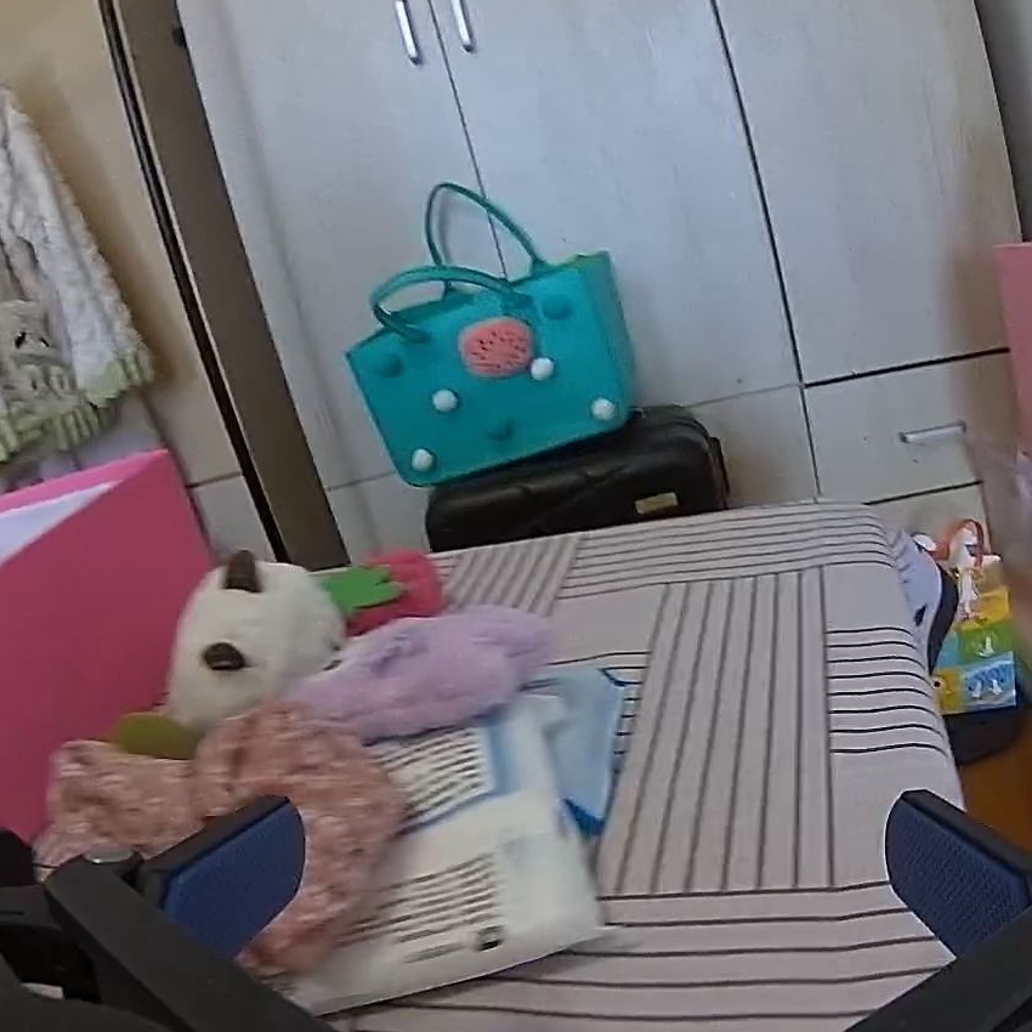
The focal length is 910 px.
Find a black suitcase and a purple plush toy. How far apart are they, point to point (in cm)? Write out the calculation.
Black suitcase: at (662, 466), depth ≈ 103.4 cm
Purple plush toy: at (419, 675), depth ≈ 28.0 cm
Offset across the image ≈ 22.3 cm
Depth offset = 103.4 − 28.0 = 75.4 cm
Total distance = √(offset across the image² + depth offset²) = √(22.3² + 75.4²) = 78.6 cm
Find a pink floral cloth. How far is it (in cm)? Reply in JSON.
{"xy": [277, 752], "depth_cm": 25.0}
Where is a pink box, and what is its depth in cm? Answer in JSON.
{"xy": [21, 625], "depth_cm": 35.0}
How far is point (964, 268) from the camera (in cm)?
109.1
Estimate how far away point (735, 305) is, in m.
1.148
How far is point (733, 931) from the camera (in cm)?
22.7
